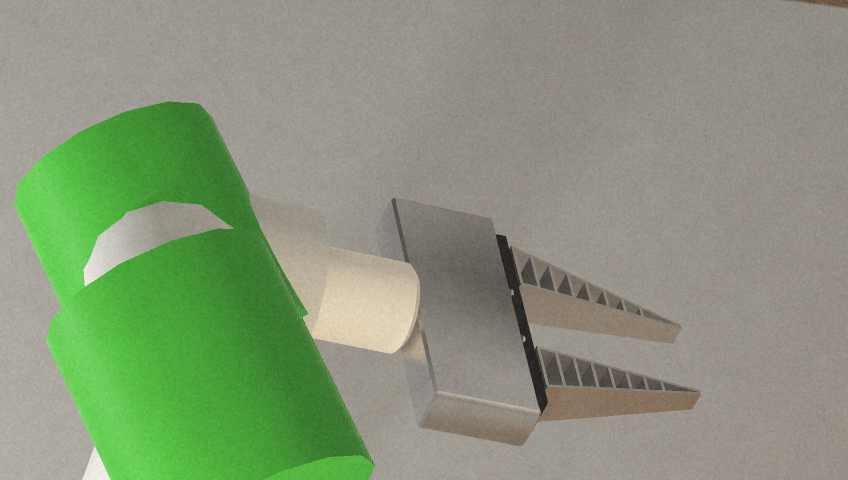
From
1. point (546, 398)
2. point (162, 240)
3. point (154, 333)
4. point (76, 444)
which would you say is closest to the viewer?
point (154, 333)

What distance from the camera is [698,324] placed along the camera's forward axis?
2.297 m

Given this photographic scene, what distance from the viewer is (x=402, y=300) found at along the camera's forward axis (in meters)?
1.844

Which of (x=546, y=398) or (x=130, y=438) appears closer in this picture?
(x=130, y=438)

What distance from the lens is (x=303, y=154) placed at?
7.674 feet

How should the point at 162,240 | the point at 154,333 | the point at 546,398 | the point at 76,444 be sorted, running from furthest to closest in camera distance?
the point at 76,444 > the point at 546,398 > the point at 162,240 > the point at 154,333

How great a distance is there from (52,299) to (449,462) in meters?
0.260

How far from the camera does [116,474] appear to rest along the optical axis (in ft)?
5.309

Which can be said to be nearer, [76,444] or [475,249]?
[475,249]

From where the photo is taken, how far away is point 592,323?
1926 mm

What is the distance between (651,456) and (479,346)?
44.1 centimetres

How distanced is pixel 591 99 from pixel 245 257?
0.748 meters

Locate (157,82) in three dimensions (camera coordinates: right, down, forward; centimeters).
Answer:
(-16.4, -9.7, 235.7)

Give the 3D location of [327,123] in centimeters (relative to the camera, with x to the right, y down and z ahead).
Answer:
(-5.9, -7.1, 234.6)

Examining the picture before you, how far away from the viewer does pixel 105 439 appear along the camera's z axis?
1.616 meters

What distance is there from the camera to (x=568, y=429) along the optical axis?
2276mm

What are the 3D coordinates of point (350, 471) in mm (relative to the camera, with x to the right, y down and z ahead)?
(-31, 98, 1622)

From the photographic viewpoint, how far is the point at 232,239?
1.629 meters

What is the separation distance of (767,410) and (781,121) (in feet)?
0.609

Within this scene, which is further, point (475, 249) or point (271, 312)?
point (475, 249)

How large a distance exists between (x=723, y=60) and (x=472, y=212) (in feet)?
0.602

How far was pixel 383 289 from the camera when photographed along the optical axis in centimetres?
184.2

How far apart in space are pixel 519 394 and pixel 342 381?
46.5 centimetres
